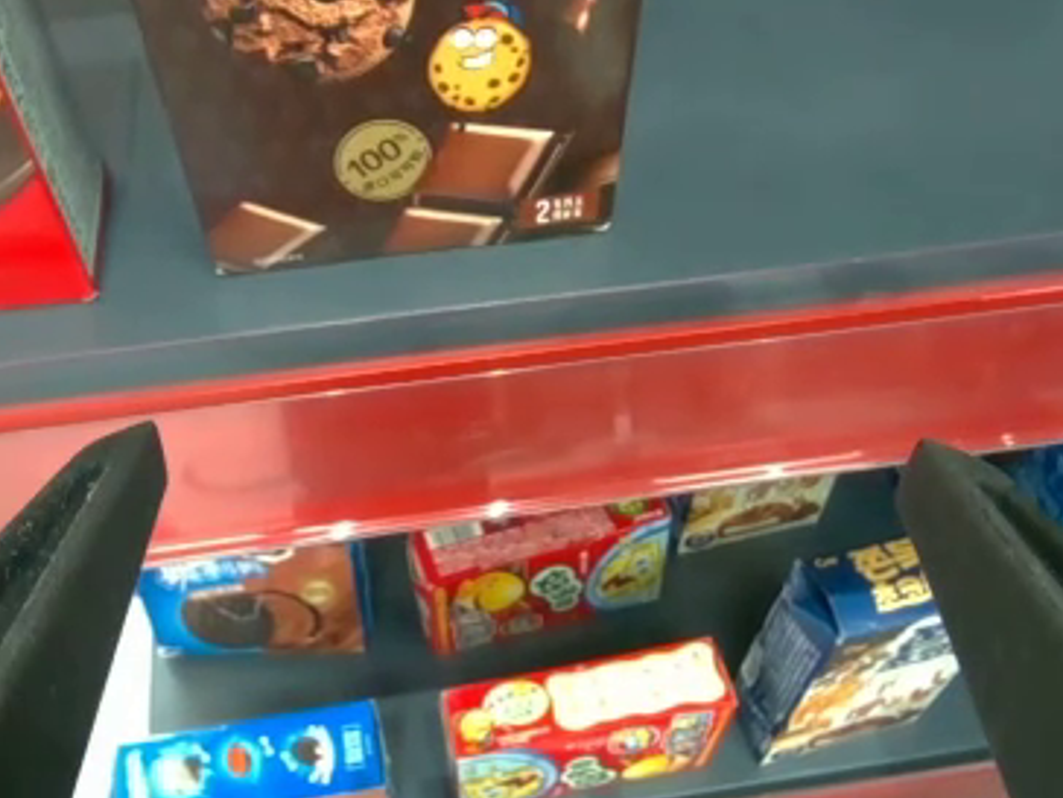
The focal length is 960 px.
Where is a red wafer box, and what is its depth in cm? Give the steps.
Position in the image: (588, 726)
Opposite edges: (449, 753), (733, 697)
Apparent span = √((733 − 449)² + (753 − 697)²) = 289 px
True span ≈ 14.6 cm
Depth = focal length × true span / apparent span = 960 × 14.6 / 289 = 48.5 cm
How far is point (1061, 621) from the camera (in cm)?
9.3
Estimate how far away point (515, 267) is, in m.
0.193
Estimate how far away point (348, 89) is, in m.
0.162
